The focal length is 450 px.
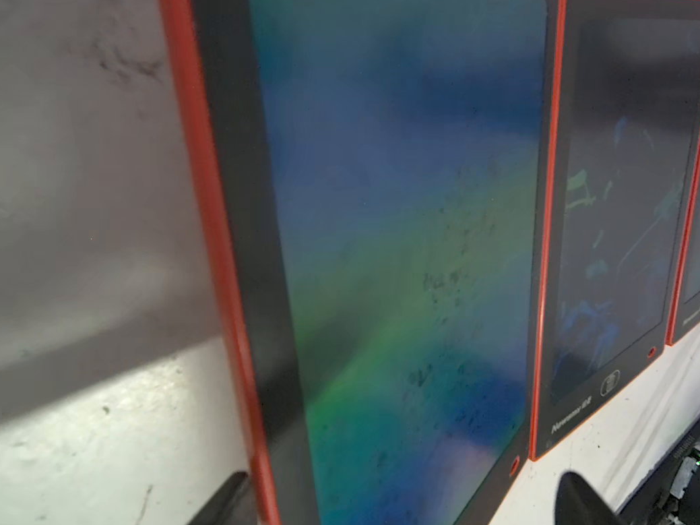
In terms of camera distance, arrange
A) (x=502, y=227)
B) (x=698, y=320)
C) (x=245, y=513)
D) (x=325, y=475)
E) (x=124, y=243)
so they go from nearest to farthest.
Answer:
1. (x=245, y=513)
2. (x=124, y=243)
3. (x=325, y=475)
4. (x=502, y=227)
5. (x=698, y=320)

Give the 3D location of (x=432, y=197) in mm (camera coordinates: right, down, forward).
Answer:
(24, -17, 127)

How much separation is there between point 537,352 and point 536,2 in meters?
0.136

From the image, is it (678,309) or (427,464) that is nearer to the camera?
(427,464)

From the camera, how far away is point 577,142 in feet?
0.566

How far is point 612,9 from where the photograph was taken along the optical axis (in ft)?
0.536

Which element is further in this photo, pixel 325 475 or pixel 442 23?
pixel 325 475

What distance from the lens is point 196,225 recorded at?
0.116m

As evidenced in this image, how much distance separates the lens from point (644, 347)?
0.888 feet

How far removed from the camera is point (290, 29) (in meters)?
0.092

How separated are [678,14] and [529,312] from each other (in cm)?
15.1

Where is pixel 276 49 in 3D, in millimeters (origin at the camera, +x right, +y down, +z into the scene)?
(-14, -40, 92)

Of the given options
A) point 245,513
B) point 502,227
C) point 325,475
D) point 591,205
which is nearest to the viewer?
point 245,513

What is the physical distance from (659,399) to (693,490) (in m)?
0.118

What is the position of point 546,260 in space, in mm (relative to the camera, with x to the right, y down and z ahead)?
(84, -1, 184)

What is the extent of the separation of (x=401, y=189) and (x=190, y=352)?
2.65 inches

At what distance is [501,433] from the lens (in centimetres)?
19.8

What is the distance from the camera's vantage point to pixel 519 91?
143 millimetres

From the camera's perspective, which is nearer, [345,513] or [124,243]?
[124,243]

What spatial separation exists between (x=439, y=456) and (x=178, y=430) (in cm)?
9.1

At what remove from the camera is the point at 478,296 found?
6.20 inches

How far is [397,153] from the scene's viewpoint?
0.113m

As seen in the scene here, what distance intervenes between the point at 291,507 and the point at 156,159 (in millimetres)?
88
